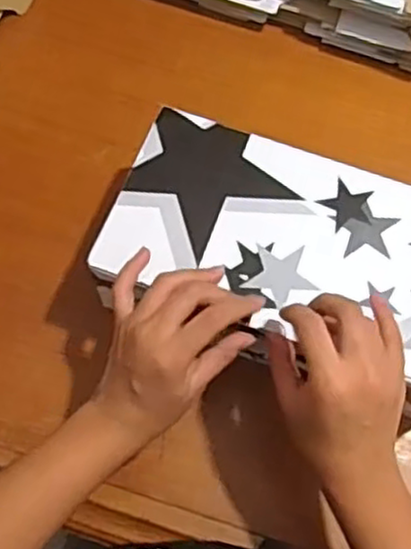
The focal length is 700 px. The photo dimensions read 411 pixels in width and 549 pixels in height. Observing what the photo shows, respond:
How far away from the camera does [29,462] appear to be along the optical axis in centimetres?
44.9

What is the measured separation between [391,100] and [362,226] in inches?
8.81

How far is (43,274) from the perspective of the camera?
0.618 m

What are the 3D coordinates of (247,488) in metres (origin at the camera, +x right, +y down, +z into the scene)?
(0.034, 0.165, 0.577)

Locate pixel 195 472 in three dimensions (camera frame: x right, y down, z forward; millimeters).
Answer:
(-7, 149, 565)

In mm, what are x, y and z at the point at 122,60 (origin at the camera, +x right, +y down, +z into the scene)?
(-85, -217, 699)

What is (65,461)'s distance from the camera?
0.456m

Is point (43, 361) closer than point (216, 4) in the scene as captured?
Yes

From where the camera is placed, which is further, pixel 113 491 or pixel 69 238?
pixel 69 238

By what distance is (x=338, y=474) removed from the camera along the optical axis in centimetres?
45.1

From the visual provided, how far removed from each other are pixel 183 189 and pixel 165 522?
24.9 centimetres

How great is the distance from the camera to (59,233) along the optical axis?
2.060 ft

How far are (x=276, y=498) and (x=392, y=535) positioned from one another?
15.6 cm

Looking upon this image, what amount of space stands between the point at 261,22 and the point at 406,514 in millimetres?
493

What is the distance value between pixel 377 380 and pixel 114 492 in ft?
0.760

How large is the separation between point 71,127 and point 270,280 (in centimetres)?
27.6

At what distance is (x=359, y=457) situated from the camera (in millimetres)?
447

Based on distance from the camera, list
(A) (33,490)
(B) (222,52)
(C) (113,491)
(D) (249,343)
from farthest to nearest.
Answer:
1. (B) (222,52)
2. (C) (113,491)
3. (D) (249,343)
4. (A) (33,490)

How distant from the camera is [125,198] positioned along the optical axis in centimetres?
52.9

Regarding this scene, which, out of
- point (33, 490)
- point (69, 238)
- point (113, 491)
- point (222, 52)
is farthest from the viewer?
point (222, 52)

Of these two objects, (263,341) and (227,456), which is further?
(227,456)

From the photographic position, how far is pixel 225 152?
545 millimetres

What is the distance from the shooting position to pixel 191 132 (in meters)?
0.549
